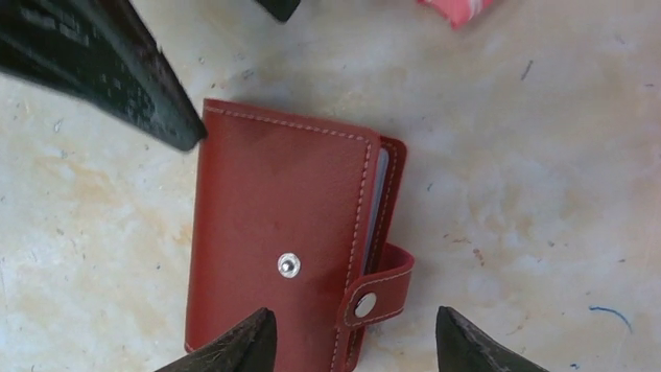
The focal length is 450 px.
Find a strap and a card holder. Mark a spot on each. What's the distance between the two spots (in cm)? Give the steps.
Strap: at (375, 297), depth ≈ 16.3 cm
Card holder: at (298, 182), depth ≈ 15.6 cm
Difference across the image ≈ 4.8 cm
Depth difference = 16.3 − 15.6 = 0.7 cm
Total distance = √(difference across the image² + depth difference²) = √(4.8² + 0.7²) = 4.9 cm
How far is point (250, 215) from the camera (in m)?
0.165
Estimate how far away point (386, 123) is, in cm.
17.5
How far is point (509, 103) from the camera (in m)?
0.168
